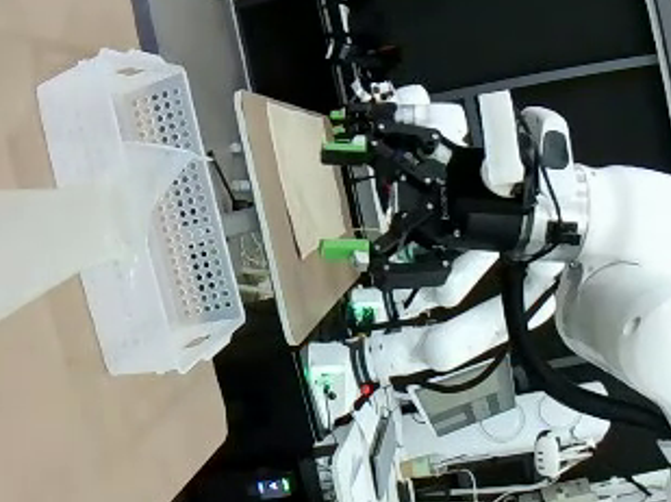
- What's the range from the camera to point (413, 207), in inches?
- 25.0 in.
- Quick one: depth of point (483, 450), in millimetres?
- 3170 mm.
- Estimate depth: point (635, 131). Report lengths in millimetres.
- 4411 mm.
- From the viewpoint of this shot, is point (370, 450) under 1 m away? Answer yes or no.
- No.
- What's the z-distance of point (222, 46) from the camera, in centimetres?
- 450.3 cm.
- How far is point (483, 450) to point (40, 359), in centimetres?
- 282.7 cm.
